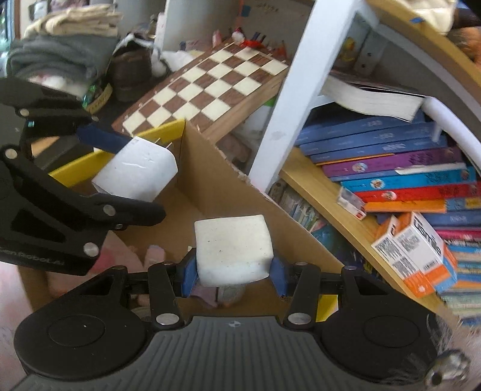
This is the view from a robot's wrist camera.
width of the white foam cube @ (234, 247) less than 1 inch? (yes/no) No
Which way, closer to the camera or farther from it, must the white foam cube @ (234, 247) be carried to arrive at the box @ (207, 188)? Farther
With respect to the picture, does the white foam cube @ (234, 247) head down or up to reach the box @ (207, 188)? Up
